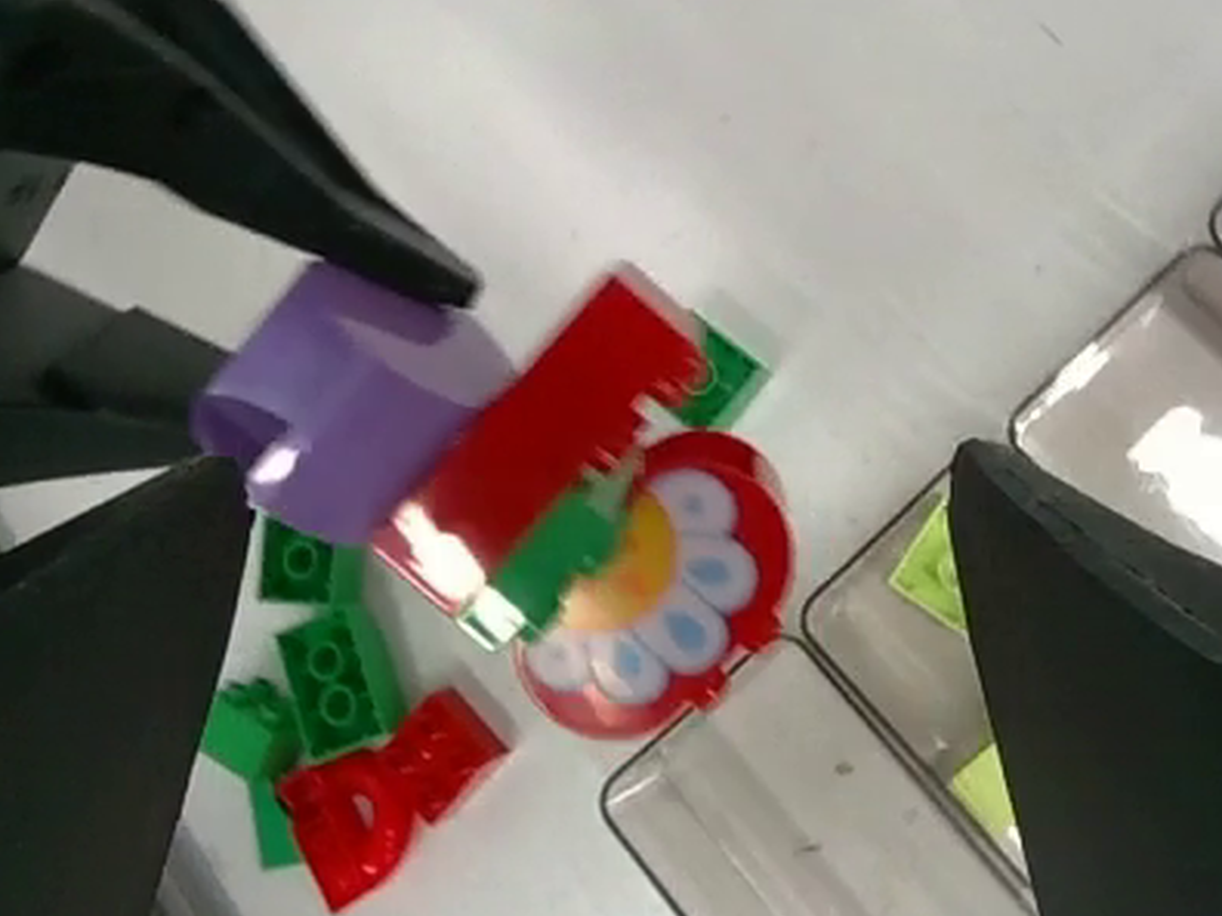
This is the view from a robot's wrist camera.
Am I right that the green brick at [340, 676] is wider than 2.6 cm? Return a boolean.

true

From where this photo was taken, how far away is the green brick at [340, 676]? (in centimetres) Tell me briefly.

Along the camera's viewing axis, the green brick at [340, 676] is 42.3 cm out.

